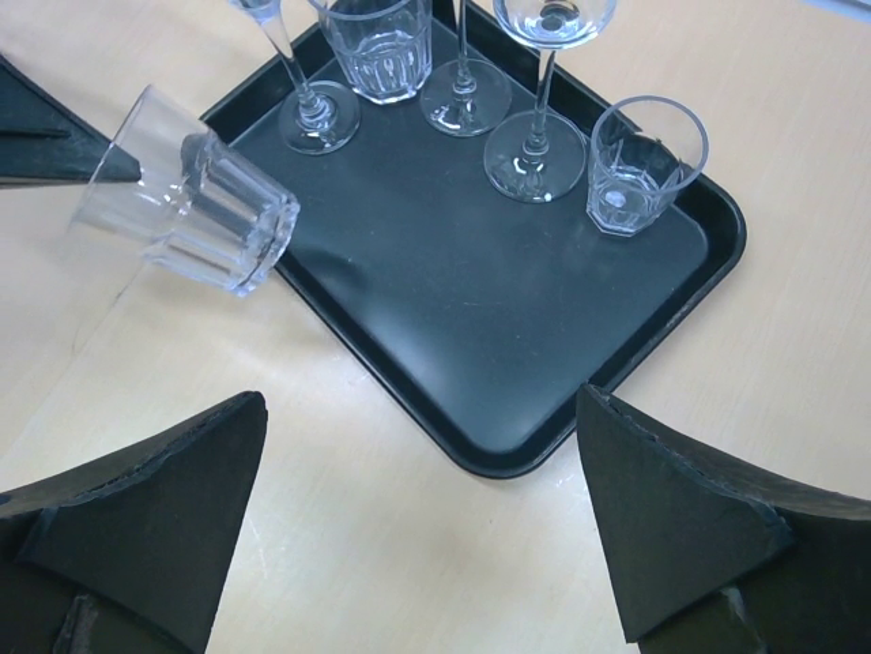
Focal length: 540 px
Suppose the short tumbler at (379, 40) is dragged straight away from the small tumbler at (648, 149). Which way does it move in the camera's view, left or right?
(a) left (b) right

a

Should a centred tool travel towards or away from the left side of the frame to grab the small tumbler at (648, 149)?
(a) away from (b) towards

a

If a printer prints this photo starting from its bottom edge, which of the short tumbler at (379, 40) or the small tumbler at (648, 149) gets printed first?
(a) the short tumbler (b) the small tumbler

b

